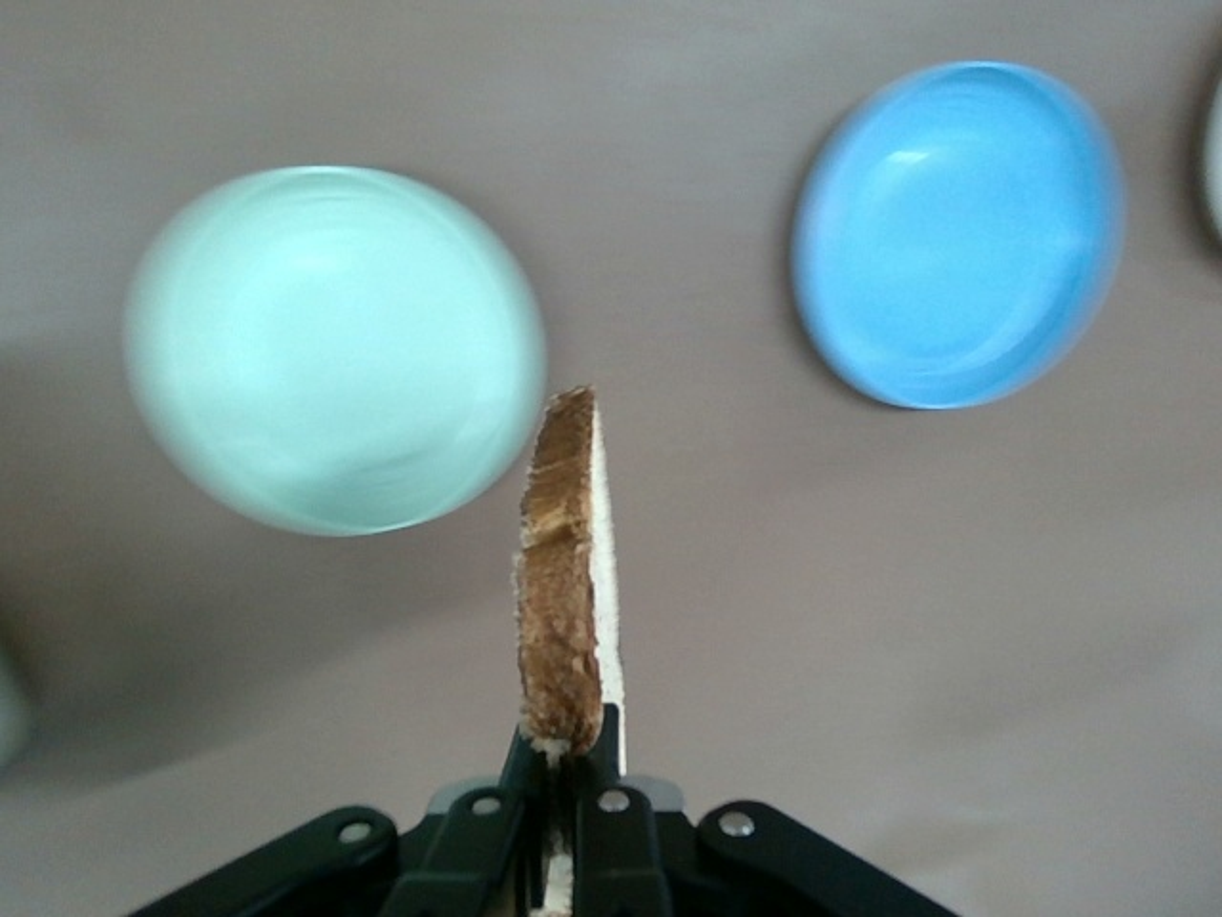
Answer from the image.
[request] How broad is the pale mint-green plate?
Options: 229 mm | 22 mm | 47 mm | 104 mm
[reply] 229 mm
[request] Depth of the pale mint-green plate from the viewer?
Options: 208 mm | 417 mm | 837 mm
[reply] 417 mm
